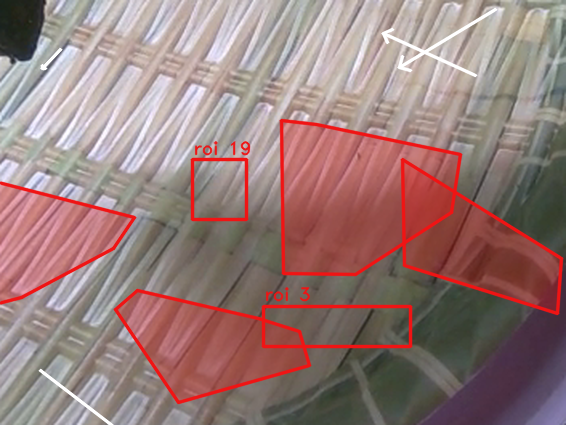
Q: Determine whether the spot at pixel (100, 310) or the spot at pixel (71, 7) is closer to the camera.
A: The spot at pixel (100, 310) is nearer.
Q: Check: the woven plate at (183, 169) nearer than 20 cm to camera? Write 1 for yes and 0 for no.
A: 1
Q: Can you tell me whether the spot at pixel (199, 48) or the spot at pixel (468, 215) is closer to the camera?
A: The spot at pixel (468, 215) is the nearer one.
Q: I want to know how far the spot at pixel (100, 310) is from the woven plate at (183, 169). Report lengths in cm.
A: About 3.1 cm.
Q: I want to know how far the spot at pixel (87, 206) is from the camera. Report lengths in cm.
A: Estimated at 12.8 cm.
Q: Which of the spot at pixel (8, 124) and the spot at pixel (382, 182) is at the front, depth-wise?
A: The spot at pixel (382, 182) is closer to the camera.
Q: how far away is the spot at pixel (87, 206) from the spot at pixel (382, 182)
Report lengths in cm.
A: Around 5.9 cm.
